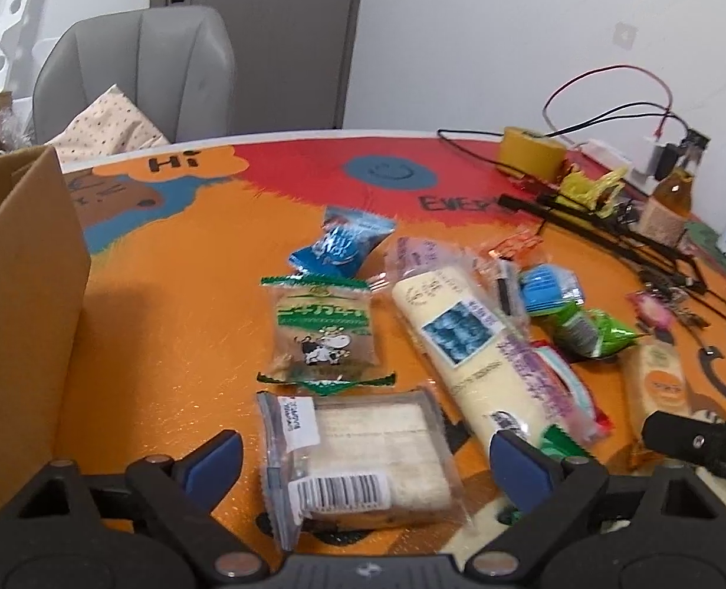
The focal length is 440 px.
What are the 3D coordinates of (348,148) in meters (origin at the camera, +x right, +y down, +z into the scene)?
(-0.016, -0.167, 0.479)

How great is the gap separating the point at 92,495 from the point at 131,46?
1054mm

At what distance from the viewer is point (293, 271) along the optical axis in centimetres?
28.0

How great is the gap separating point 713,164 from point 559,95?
0.41m

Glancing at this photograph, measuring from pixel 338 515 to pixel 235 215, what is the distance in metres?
0.25

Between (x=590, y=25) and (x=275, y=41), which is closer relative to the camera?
(x=590, y=25)

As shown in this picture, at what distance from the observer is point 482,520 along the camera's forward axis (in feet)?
0.53

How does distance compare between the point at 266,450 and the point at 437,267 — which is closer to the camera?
the point at 266,450

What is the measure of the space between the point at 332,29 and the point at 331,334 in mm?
1923

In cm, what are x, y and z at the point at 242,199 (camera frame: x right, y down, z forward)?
(-10.0, -8.1, 35.2)

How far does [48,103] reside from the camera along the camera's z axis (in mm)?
701

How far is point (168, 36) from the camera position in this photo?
0.80m

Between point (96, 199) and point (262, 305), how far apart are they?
219 mm

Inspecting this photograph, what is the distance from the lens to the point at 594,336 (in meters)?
0.23

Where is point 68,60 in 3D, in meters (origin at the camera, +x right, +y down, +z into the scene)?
(-0.646, -0.536, 0.705)

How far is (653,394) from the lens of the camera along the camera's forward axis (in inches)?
7.93

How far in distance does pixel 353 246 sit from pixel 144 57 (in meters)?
0.90

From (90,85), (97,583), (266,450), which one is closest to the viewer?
(97,583)

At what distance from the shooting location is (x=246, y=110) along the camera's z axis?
1791mm

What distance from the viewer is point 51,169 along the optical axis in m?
0.17

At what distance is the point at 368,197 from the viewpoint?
1.252 ft

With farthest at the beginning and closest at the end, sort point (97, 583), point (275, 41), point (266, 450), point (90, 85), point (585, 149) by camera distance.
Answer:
1. point (275, 41)
2. point (90, 85)
3. point (585, 149)
4. point (266, 450)
5. point (97, 583)
